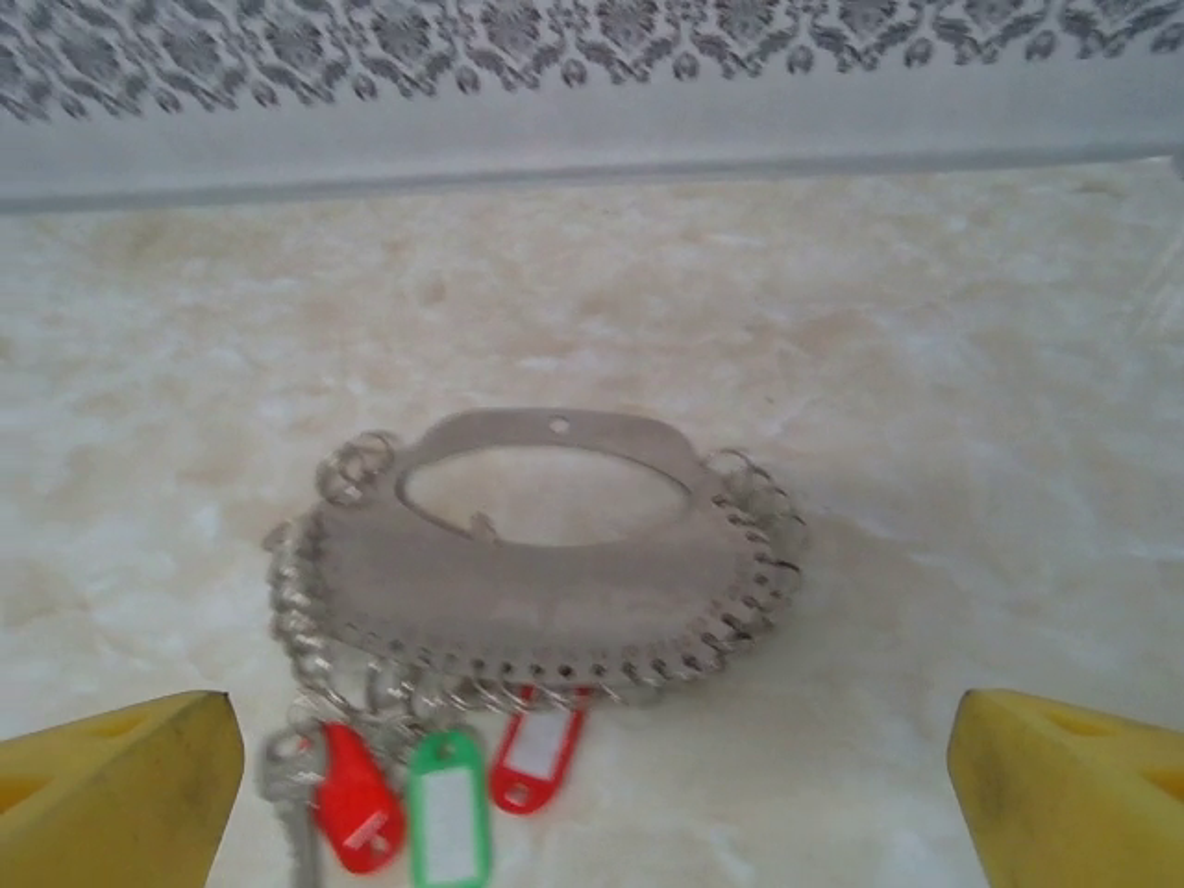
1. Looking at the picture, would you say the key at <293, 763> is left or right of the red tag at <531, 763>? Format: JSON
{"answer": "left"}
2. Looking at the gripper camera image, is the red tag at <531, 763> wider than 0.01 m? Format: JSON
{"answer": true}
